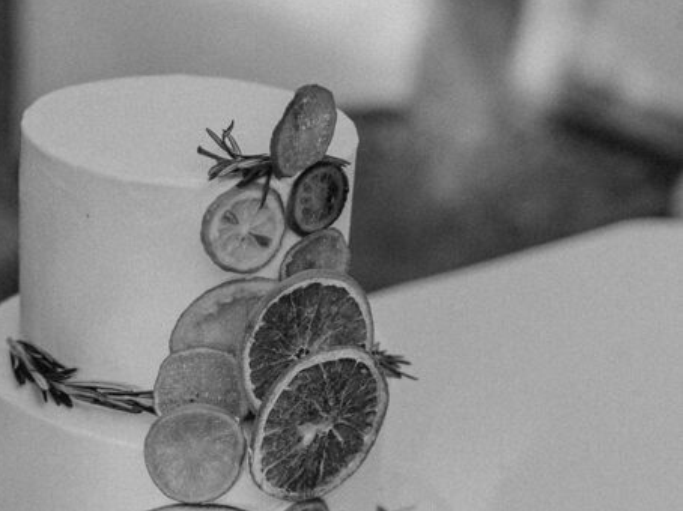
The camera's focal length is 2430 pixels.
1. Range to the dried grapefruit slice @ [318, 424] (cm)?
115.9cm.
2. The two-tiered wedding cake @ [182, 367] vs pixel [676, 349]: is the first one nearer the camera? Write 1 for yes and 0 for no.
1
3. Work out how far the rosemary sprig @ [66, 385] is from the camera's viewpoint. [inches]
46.3in.
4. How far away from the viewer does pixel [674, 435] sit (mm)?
1490mm.
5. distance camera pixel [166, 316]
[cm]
114.9cm.
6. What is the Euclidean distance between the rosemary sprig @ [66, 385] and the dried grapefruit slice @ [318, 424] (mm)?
123mm.
